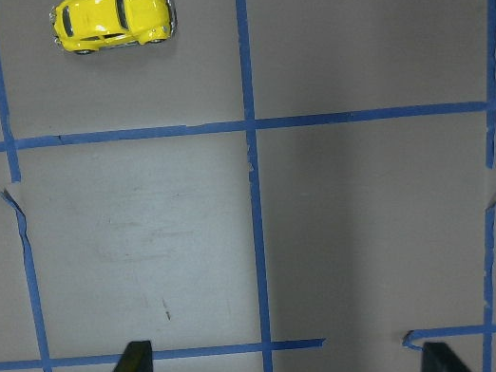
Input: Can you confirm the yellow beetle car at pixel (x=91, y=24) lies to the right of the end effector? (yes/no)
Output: No
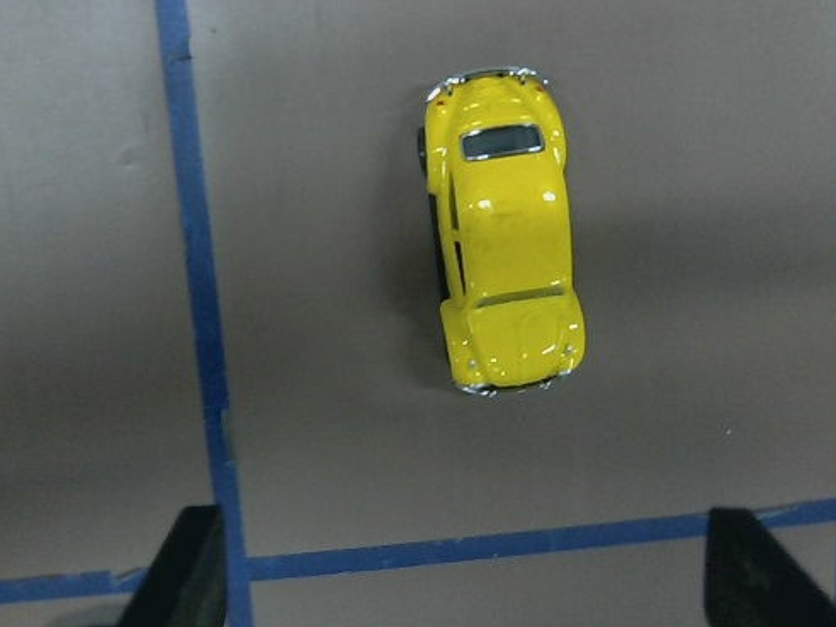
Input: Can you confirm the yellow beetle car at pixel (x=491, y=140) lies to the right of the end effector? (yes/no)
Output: Yes
